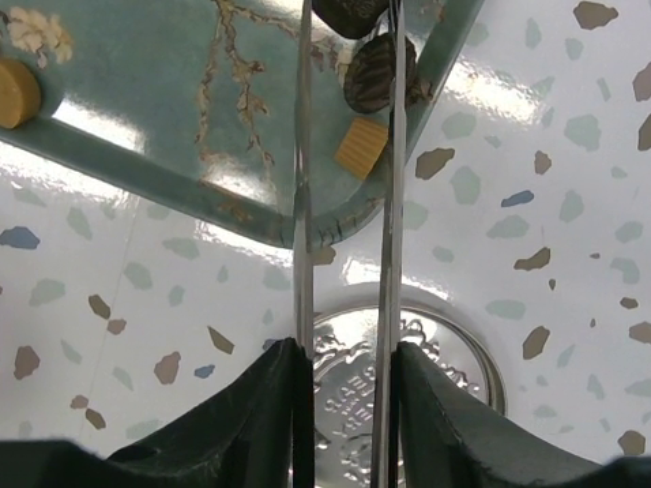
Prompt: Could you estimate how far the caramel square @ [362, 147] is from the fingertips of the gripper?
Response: ~10.8 cm.

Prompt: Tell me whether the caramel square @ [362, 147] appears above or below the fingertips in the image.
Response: Above.

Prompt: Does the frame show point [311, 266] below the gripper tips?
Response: No.

